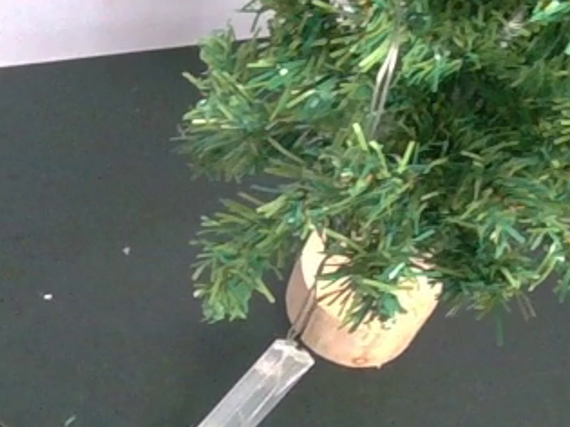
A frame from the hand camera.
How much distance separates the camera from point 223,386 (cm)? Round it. Close to 44 cm.
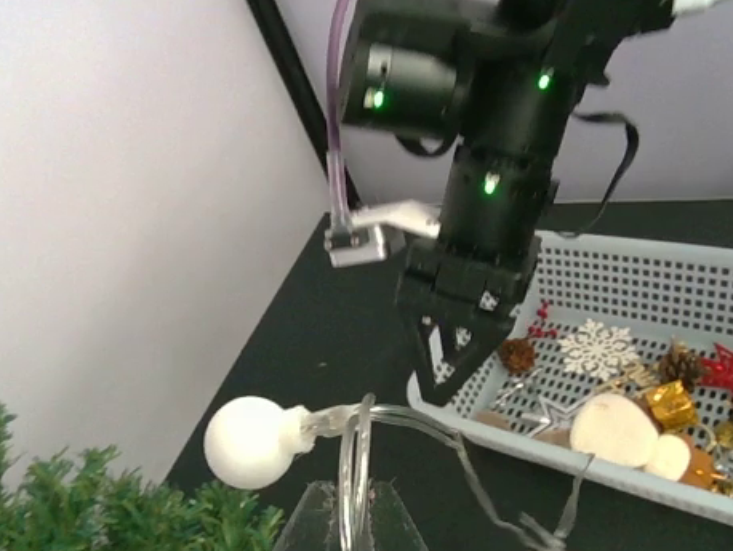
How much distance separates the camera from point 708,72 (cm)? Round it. Close to 76 cm.
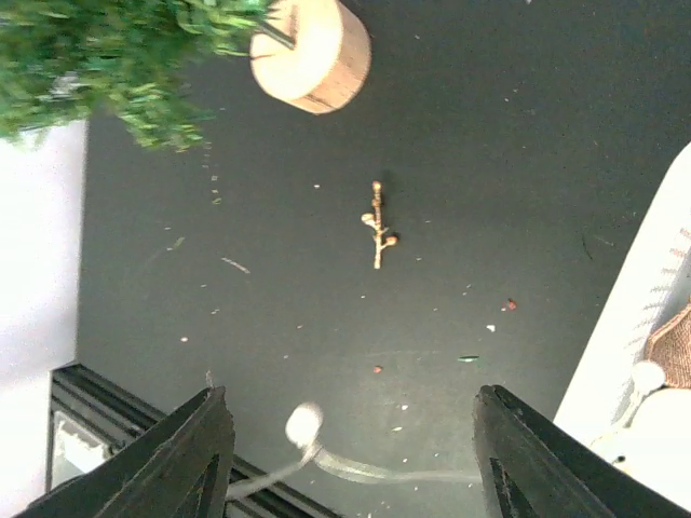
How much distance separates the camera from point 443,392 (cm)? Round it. Close to 35 cm.
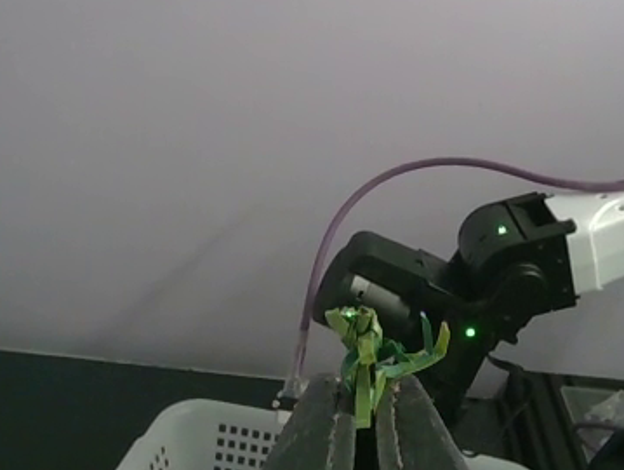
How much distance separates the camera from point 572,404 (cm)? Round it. Close to 84 cm.
